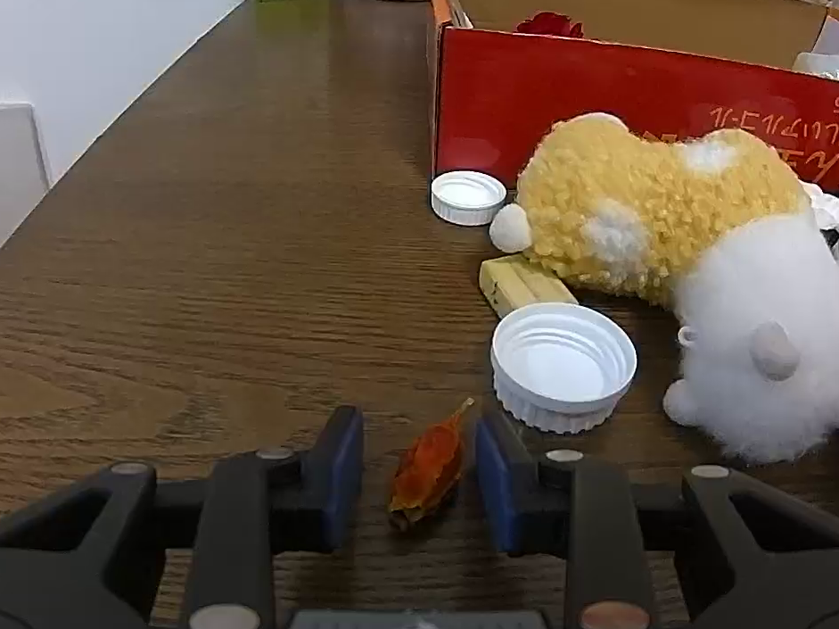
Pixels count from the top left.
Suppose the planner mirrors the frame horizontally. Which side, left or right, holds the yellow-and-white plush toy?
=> Left.
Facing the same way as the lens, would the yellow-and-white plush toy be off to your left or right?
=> Right.
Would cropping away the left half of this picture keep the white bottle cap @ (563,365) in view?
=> Yes.
